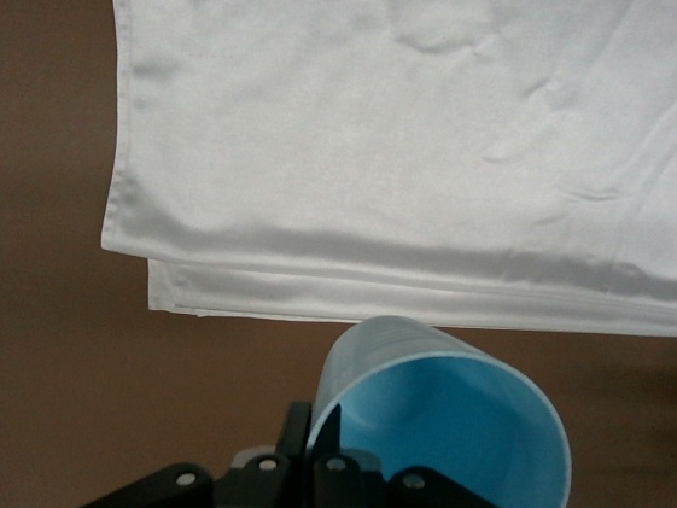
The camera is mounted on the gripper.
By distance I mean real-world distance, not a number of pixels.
1. Please compute the straight-line distance between the spot at pixel column 244, row 62 and the spot at pixel column 643, row 88. Tell me briefly.
It comes to 326 mm.
2. Which has more distance from the camera: the spot at pixel column 118, row 146 or the spot at pixel column 535, row 412? Tell me briefly.
The spot at pixel column 118, row 146, it's more distant.
3. Please identify which of the spot at pixel column 244, row 62 and the spot at pixel column 29, row 456 is nearest the camera. Tell me briefly.
I'd say the spot at pixel column 244, row 62.
